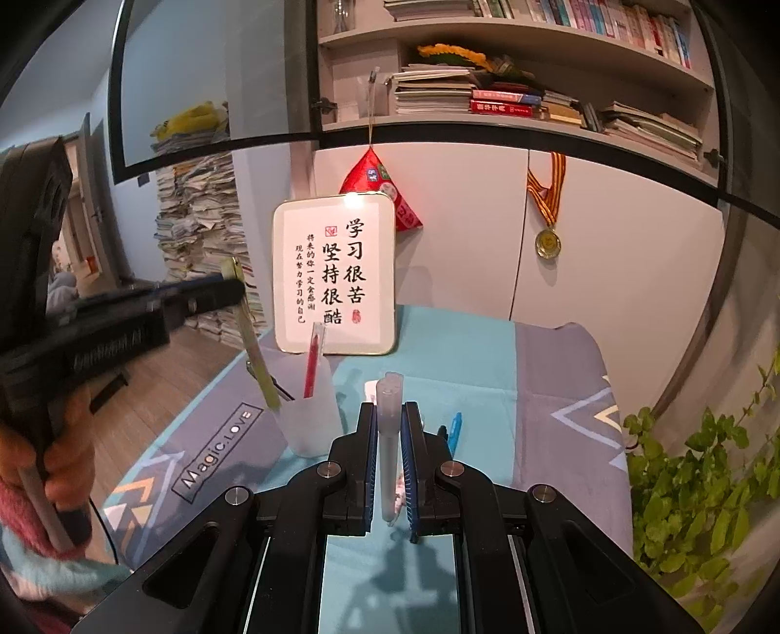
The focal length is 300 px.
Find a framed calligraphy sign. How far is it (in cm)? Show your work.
Position in the image: (337, 273)
Opposite edges: (333, 195), (333, 354)
Size in pixels = 354 - 195 = 159 px
Real size ≈ 24.2 cm
Depth = focal length · real size / size in pixels = 300 · 24.2 / 159 = 45.7 cm
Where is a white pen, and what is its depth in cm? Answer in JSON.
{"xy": [389, 439], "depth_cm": 11.5}
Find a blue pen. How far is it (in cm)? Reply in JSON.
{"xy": [456, 429], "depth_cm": 32.4}
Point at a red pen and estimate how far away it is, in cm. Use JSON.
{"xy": [313, 364], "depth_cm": 29.8}
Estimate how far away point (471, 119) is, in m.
0.50
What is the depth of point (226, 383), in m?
0.41
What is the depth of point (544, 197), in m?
0.51
